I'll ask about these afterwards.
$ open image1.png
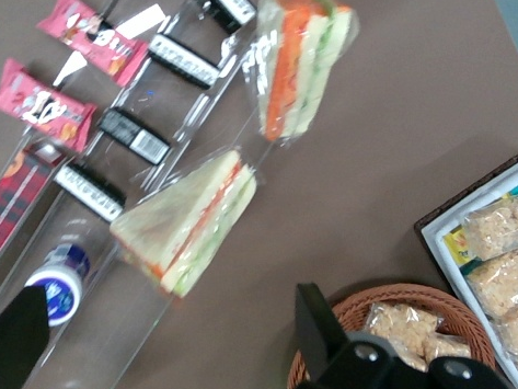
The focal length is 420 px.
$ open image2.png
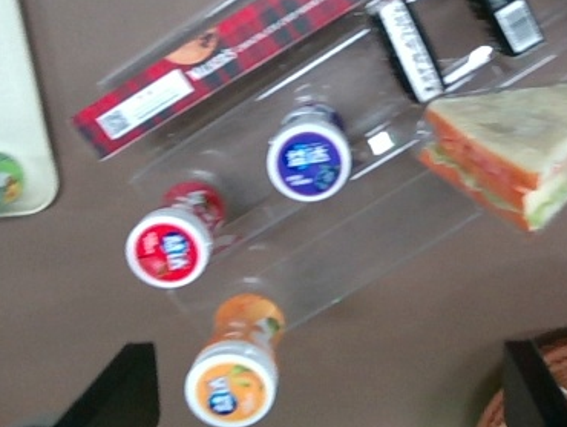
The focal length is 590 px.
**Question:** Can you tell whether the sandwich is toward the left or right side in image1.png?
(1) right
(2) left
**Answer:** 2

